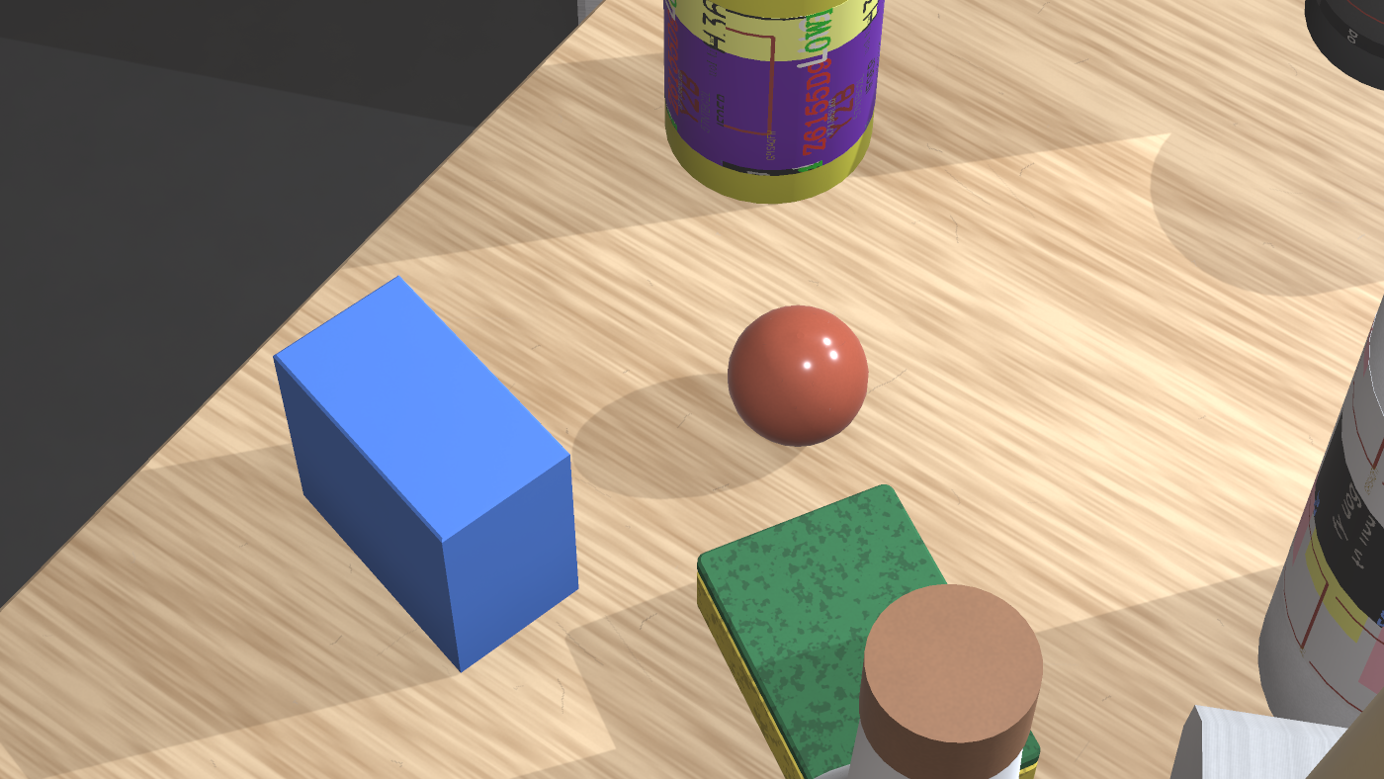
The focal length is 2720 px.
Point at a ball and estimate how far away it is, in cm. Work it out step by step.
Location: (798, 376)
Endpoints: (798, 305), (798, 446)
Span in pixels = 446 − 305 = 141 px
Real span ≈ 4.2 cm
Depth = focal length × real span ÷ span in pixels = 2720 × 4.2 ÷ 141 = 81.0 cm
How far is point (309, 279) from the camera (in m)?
1.862
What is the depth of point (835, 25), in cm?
82.2
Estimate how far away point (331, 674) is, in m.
0.792
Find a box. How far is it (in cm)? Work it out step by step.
Location: (430, 472)
Endpoints: (310, 332), (553, 606)
Span in pixels = √((553 − 310)² + (606 − 332)²) = 366 px
Real span ≈ 10.9 cm
Depth = focal length × real span ÷ span in pixels = 2720 × 10.9 ÷ 366 = 81.0 cm
